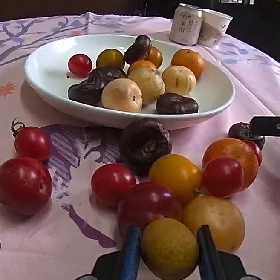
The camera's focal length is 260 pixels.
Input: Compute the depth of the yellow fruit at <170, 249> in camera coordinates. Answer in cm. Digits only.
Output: 10.8
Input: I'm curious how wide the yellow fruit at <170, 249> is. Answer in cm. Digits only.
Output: 2.9
